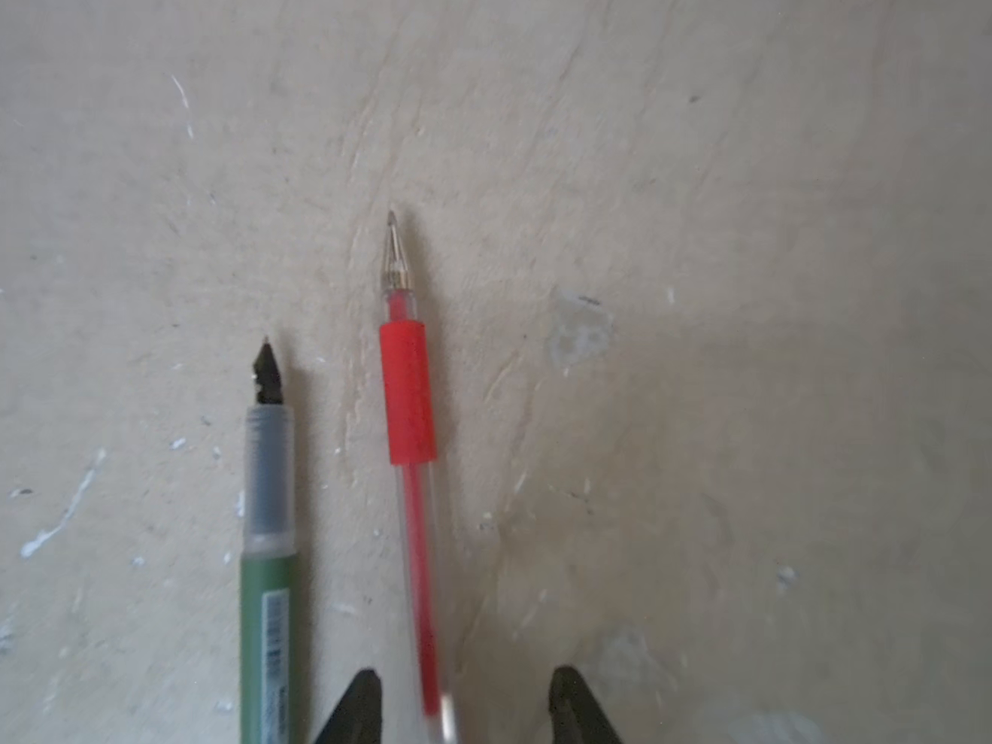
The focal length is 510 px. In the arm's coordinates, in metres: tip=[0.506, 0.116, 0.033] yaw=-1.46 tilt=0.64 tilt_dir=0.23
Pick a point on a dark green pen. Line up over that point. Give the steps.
Dark green pen: pixel (265, 628)
Going straight down, the gripper lands at: (468, 677)
Error right in the picture: about -0.041 m
Error up in the picture: about 0.011 m
Picture right, in the arm's axes = (cos(yaw), sin(yaw)) = (cos(-1.46), sin(-1.46)) = (0.111, -0.994)
Picture up, in the arm's axes = (-sin(yaw), cos(yaw)) = (0.994, 0.111)
Move = error right * picture right + error up * picture up = -0.041 * (0.111, -0.994) + 0.011 * (0.994, 0.111) = (0.006, 0.042) m
New position = tip + move = (0.506, 0.116) + (0.006, 0.042) = (0.512, 0.158) m
Length of the move = sqrt(0.006^2 + 0.042^2) = 0.042 m
Lined up before moving (within 0.02 m)? 0.042 >= 0.02, so no
